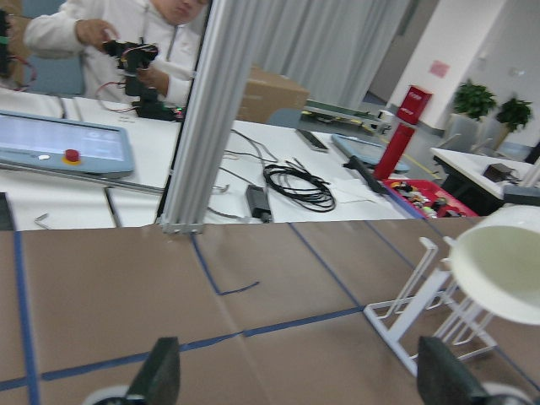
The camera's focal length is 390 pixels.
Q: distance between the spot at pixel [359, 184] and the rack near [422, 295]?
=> about 80.2 cm
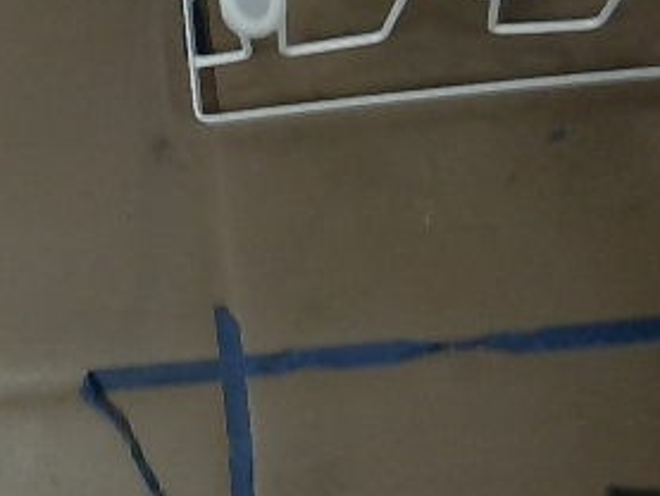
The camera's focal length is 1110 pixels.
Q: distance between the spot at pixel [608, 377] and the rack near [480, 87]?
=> about 12.7 cm
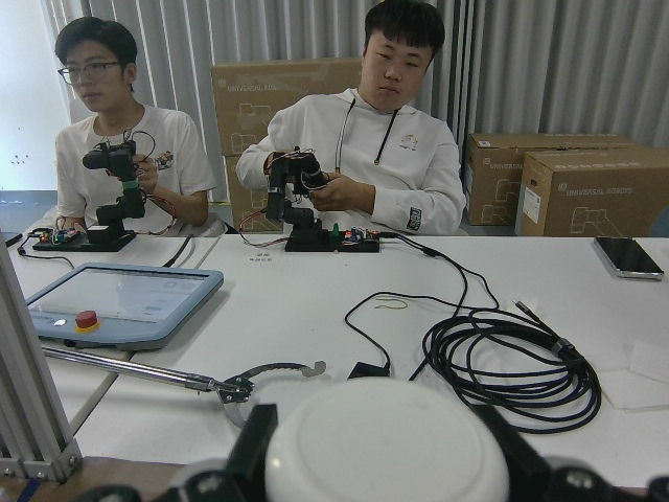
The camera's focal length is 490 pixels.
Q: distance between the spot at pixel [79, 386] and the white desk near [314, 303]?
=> about 36.6 cm
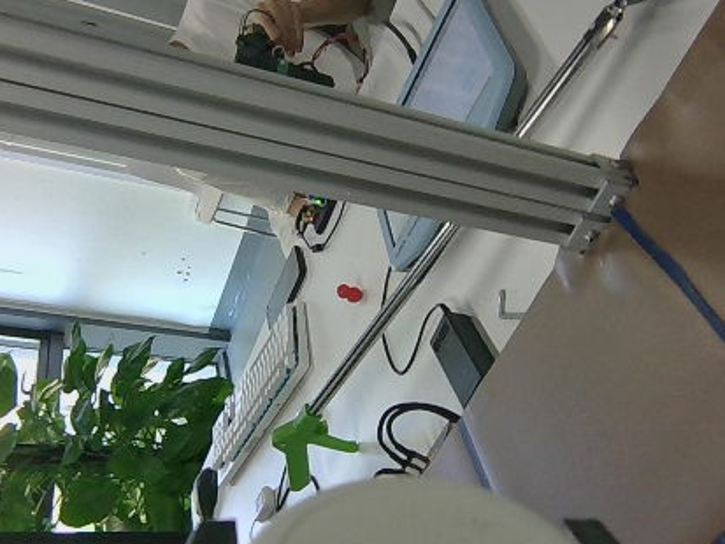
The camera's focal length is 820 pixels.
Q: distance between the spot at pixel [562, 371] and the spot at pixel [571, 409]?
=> about 3.0 cm
